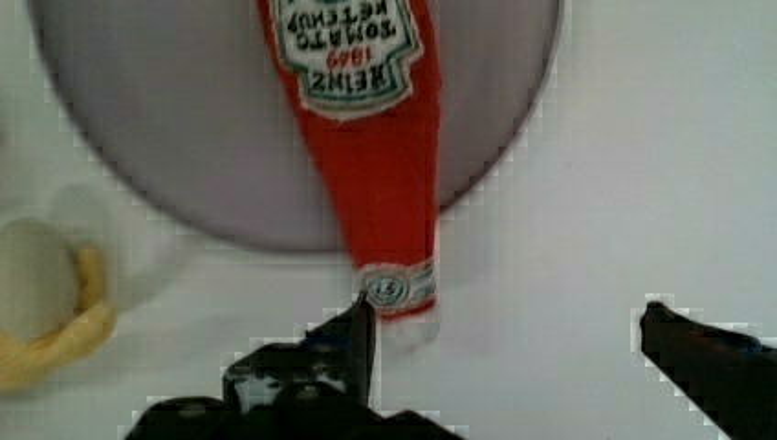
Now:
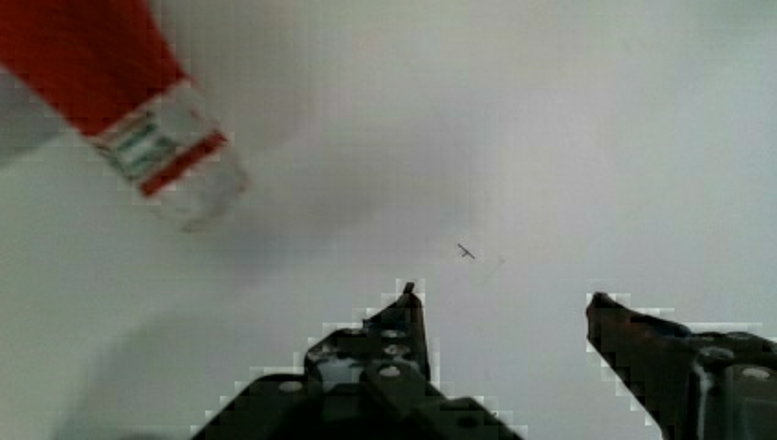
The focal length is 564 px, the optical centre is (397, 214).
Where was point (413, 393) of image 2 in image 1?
on the gripper
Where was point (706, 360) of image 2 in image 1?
on the gripper
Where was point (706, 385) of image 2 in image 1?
on the gripper
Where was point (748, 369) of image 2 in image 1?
on the gripper
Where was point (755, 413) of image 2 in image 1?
on the gripper
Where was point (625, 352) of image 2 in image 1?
on the gripper
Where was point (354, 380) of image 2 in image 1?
on the gripper
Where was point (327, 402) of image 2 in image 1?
on the gripper
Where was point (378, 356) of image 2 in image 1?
on the gripper
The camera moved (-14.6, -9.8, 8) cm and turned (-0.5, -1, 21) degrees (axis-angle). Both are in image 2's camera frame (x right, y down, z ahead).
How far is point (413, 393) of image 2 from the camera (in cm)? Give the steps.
Same point in image 1: it moves with the camera, so can't triangulate
Depth by eye ≈ 10.2 cm
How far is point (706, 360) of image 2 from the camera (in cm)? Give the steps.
Same point in image 1: it moves with the camera, so can't triangulate
Depth by eye ≈ 11.9 cm
